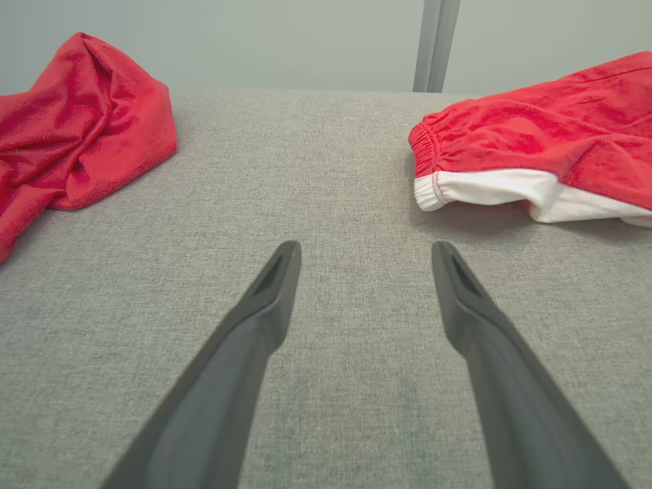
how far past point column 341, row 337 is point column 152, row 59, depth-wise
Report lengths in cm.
50.7 centimeters more distance.
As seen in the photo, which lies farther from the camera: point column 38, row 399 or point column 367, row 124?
Point column 367, row 124 sits farther back.
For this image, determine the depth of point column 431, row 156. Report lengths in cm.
Close to 19.7 centimeters.
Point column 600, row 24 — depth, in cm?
Approximately 58.2 centimeters.
